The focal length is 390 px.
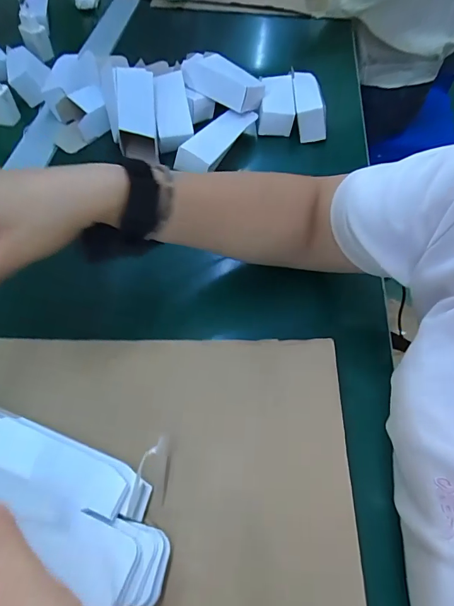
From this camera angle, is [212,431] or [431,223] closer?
[431,223]

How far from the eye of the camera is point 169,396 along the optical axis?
1.086 ft

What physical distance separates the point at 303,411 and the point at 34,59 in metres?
0.661

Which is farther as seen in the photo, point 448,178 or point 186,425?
point 186,425

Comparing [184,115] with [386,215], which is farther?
[184,115]

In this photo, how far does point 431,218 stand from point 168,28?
2.593 ft

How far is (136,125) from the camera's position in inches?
21.35

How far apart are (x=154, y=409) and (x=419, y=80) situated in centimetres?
92.2

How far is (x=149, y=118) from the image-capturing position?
1.746 feet

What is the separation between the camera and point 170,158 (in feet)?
1.679

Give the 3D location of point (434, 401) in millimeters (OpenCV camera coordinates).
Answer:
(114, 54, 215)

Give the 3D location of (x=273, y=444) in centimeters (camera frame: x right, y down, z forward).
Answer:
(3.8, 11.7, 32.6)

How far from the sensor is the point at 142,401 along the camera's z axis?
330 millimetres

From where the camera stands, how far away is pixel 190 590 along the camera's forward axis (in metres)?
0.272

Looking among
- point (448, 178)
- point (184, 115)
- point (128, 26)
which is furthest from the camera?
point (128, 26)

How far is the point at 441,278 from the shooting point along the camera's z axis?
24.2 centimetres

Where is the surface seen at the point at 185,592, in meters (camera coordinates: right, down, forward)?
(-0.029, 0.199, 0.272)

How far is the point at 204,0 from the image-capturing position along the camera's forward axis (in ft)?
2.486

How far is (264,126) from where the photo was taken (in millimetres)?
511

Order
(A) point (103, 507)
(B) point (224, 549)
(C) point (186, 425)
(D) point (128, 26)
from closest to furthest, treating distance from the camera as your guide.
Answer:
1. (A) point (103, 507)
2. (B) point (224, 549)
3. (C) point (186, 425)
4. (D) point (128, 26)

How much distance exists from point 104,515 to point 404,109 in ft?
3.260

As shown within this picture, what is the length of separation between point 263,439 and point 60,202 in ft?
0.780

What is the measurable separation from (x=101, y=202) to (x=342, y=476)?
0.899 ft
